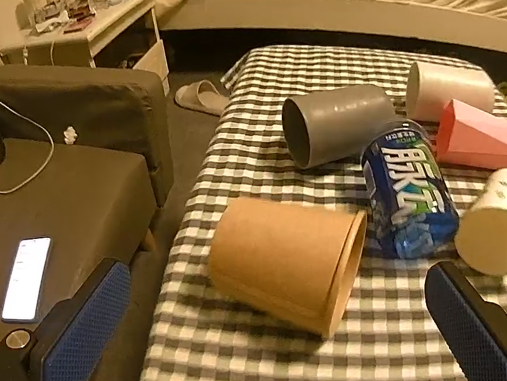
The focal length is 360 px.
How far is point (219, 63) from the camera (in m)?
1.584
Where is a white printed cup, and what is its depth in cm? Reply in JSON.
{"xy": [498, 223], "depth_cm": 23.8}
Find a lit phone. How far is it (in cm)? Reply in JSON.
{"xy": [26, 279], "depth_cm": 46.8}
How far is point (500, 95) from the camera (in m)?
0.466
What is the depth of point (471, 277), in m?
0.264
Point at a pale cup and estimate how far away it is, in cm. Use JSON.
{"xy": [448, 91], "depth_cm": 37.2}
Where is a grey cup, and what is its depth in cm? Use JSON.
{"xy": [334, 123], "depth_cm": 32.9}
